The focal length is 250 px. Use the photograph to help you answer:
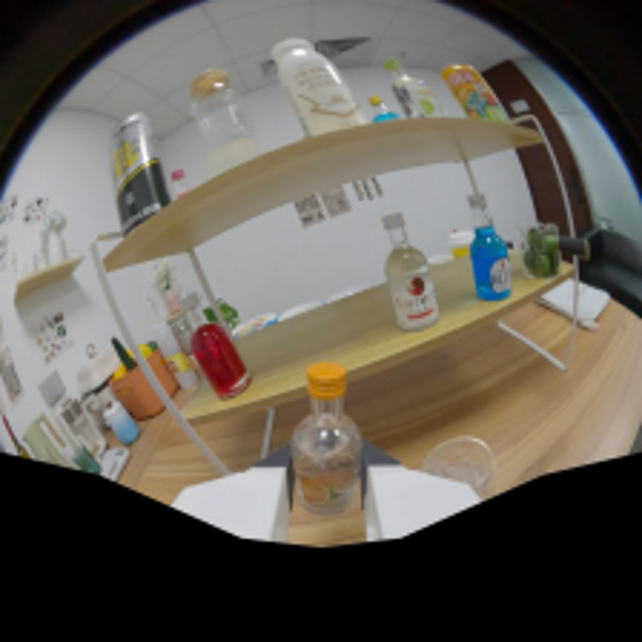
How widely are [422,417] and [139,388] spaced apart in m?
0.68

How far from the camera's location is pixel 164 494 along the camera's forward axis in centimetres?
28.7

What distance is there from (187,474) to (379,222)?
202.4 centimetres

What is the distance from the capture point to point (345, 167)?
8.54 inches

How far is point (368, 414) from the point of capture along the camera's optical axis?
355mm

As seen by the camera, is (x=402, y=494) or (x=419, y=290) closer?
(x=402, y=494)

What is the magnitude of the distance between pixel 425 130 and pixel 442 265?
0.25m

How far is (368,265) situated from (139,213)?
197.1 cm

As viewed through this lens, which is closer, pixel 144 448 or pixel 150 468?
pixel 150 468

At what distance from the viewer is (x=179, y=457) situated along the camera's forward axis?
382 millimetres

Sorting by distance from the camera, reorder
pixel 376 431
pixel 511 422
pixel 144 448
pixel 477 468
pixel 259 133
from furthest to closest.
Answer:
1. pixel 259 133
2. pixel 144 448
3. pixel 376 431
4. pixel 511 422
5. pixel 477 468

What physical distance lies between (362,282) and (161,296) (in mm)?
1519

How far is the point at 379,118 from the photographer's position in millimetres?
224

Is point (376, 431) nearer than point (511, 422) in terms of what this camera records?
No

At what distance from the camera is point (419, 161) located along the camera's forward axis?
0.27 meters

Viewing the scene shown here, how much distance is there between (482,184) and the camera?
1.76 metres

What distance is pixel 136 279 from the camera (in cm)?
108.7

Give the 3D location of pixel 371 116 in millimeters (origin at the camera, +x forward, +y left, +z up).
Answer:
(1554, -430, 1781)

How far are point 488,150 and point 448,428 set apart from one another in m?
0.38

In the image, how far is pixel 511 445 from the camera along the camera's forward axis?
194mm

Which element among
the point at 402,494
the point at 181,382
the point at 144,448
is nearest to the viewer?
the point at 402,494

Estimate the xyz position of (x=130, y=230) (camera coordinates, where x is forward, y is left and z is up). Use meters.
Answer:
(0.152, 0.159, 0.077)

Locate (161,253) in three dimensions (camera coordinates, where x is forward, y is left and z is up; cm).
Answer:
(24.6, 18.9, 8.2)
